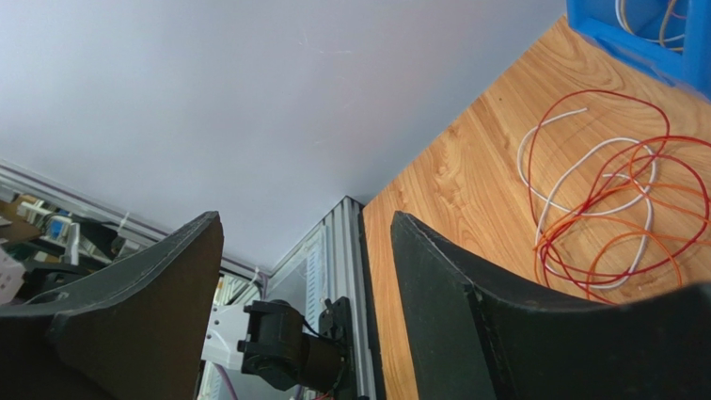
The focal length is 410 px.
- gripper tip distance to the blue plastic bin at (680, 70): 0.308 meters
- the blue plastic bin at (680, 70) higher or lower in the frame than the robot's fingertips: higher
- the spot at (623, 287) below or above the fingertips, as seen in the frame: below
